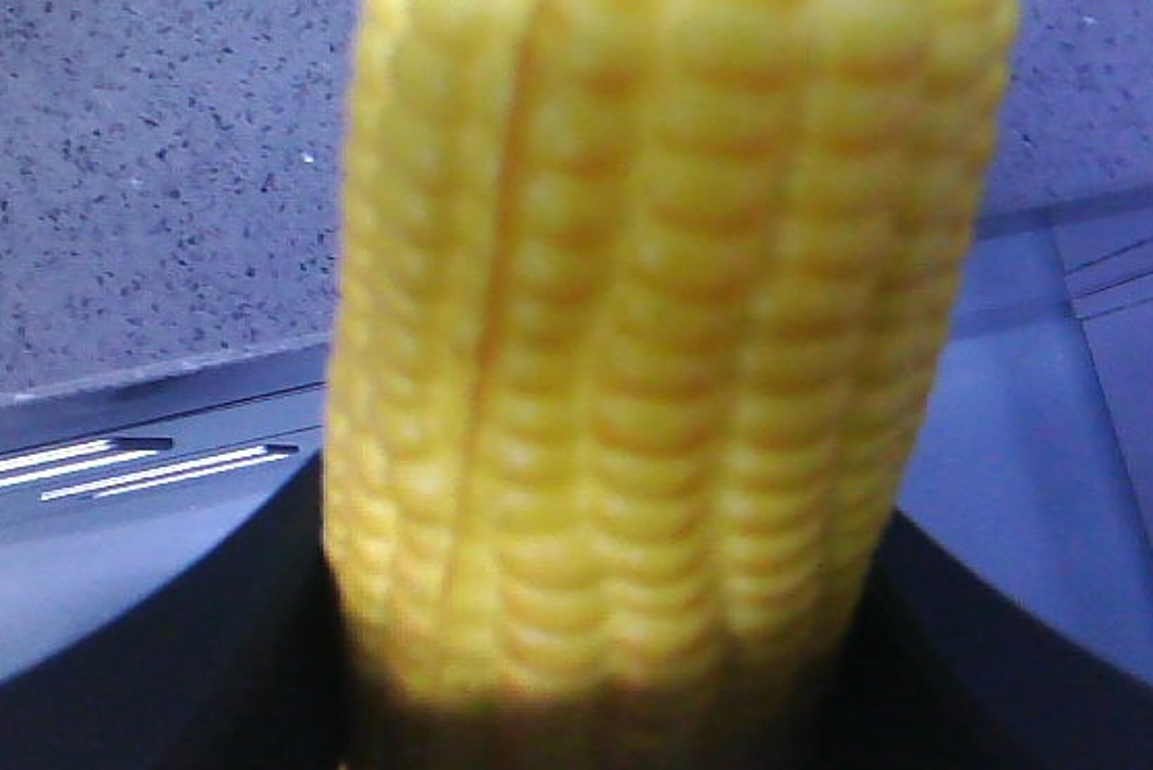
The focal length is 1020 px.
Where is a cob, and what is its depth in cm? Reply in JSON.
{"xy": [691, 28], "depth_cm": 6.2}
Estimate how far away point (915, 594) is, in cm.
8.0
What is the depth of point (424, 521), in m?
0.08
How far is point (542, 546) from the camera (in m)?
0.07
